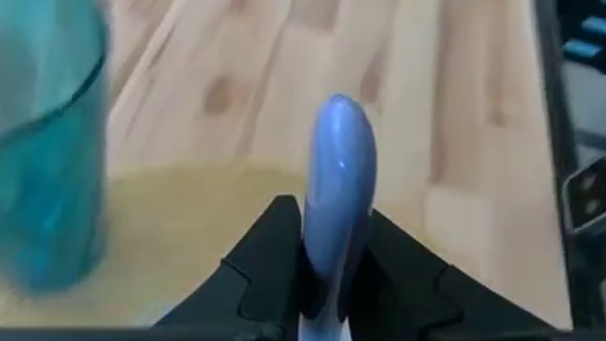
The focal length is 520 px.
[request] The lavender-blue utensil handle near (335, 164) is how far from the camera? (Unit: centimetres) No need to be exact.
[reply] 7 centimetres
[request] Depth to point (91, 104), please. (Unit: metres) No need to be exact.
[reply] 0.17 metres
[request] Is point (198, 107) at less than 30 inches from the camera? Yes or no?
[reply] Yes
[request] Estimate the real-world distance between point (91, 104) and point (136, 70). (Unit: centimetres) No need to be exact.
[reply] 21 centimetres
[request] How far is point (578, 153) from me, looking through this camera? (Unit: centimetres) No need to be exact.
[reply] 41 centimetres
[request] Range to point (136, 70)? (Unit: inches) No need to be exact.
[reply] 15 inches
